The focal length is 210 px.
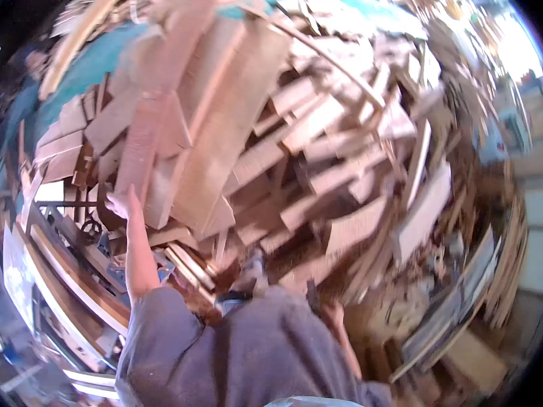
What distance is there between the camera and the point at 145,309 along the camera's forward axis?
26.9 centimetres

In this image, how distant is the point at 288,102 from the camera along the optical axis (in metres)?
0.93

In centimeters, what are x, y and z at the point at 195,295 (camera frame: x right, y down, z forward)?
(-53.0, 66.9, 132.5)

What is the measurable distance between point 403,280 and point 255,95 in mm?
1548

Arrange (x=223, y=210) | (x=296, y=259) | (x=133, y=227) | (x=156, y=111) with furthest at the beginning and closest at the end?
(x=296, y=259), (x=223, y=210), (x=156, y=111), (x=133, y=227)

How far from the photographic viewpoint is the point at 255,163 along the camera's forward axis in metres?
0.91

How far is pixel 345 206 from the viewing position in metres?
1.25

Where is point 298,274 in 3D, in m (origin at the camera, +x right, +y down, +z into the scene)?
(0.155, 0.392, 1.114)

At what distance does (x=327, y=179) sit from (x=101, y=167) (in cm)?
123.1

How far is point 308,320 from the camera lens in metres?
0.40

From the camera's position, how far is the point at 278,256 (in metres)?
1.34

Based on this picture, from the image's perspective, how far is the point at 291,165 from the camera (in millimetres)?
1165

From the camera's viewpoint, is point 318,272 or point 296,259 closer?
point 318,272

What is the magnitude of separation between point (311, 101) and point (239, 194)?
26.24 inches

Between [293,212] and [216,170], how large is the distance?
58.1cm

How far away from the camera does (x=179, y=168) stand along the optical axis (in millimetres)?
741

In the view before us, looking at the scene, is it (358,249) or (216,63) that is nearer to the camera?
(216,63)

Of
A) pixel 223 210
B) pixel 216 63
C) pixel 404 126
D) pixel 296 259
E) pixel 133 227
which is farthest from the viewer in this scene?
pixel 296 259

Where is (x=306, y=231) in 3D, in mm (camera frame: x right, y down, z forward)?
(224, 177, 1318)

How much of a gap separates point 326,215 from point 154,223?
988mm

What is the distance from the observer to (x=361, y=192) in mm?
1181

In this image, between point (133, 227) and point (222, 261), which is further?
point (222, 261)

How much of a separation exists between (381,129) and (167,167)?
0.94 metres
